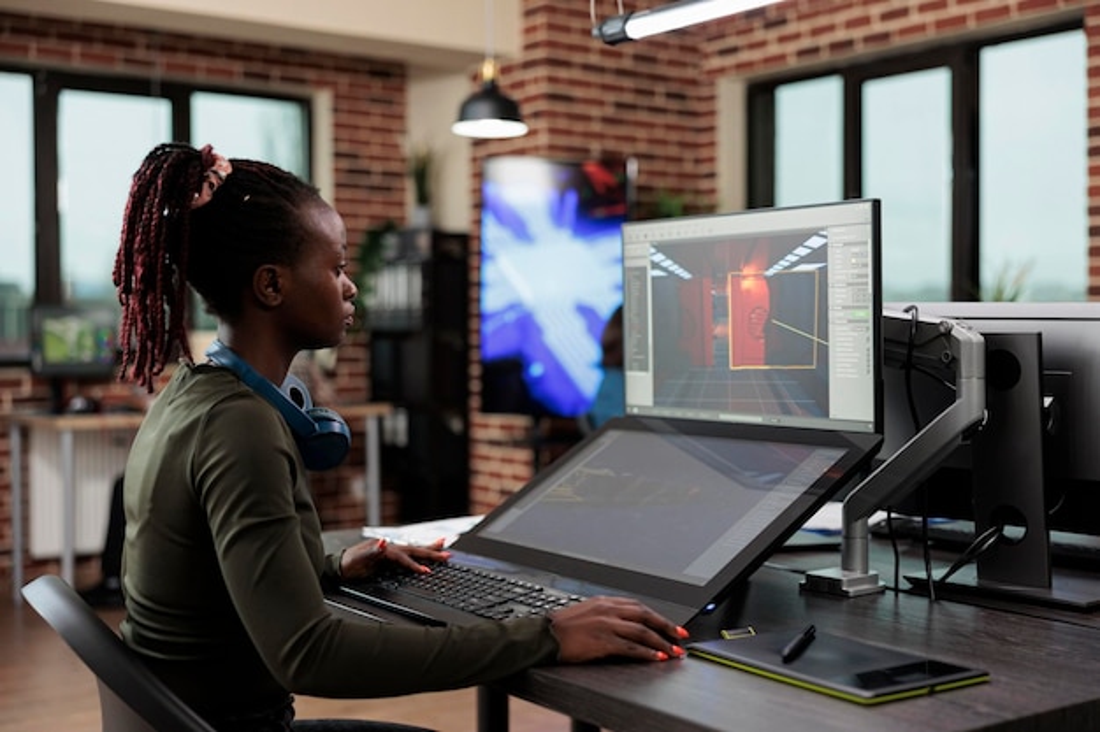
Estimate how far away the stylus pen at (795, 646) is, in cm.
144.5
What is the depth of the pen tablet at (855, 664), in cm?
137.7
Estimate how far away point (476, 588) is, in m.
1.70
